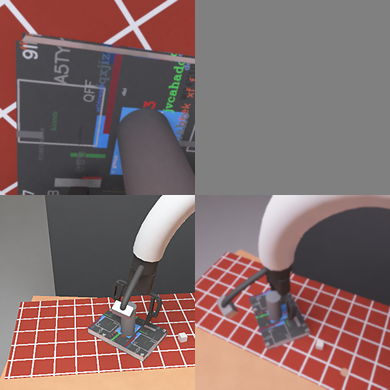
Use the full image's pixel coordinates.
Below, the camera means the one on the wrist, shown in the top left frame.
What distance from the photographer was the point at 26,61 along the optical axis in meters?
0.16

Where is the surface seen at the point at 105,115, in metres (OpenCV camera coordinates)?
(0.006, 0.012, 0.180)

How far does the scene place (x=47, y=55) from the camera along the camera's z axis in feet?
0.53

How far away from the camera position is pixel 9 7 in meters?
0.17

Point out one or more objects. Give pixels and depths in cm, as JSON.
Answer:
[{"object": "cylinder", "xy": [157, 168], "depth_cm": 12.8}, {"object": "book", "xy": [118, 83], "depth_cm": 17.0}]

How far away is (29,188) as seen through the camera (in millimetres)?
207

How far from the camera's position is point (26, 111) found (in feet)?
0.58

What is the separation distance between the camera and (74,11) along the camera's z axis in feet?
0.55

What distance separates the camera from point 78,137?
0.19 m

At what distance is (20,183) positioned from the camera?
0.20 m

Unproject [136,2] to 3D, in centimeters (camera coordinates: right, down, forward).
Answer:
(2.4, -5.8, 16.5)
